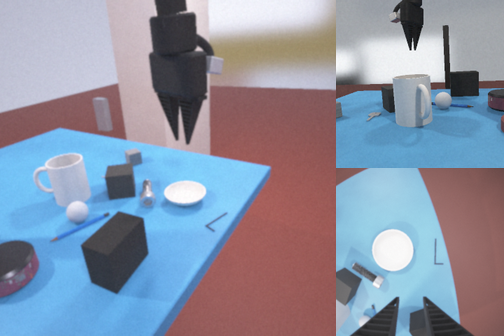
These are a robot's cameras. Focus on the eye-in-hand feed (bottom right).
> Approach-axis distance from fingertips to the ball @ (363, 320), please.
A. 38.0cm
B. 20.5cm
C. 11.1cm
C
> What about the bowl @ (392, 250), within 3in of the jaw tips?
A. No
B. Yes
A
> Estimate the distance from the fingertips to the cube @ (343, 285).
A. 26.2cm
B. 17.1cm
B
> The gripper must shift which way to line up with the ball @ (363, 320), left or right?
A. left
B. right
A
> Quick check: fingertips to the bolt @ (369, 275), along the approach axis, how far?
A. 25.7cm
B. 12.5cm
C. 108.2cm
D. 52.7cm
B
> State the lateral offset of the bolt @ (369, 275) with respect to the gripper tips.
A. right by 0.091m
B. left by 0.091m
B
